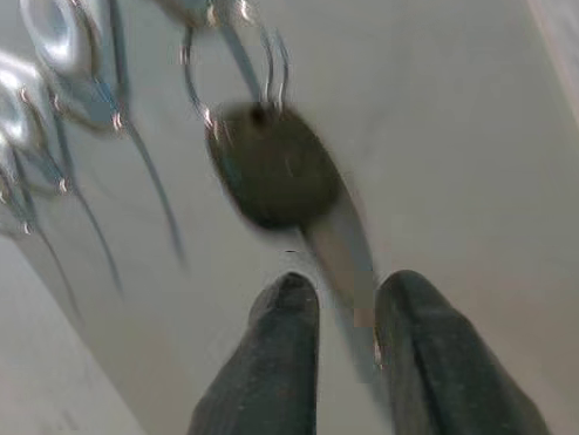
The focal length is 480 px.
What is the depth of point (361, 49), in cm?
10.1
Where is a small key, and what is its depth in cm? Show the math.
Pixel: (278, 174)
Edge pixels: (227, 190), (315, 135)
Size in pixels = sqrt((315 - 227)^2 + (190 - 135)^2) = 104 px
Physical size: about 2.5 cm
Depth = focal length * physical size / size in pixels = 480 * 2.5 / 104 = 11.5 cm
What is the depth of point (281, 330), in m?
0.07
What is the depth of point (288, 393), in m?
0.06
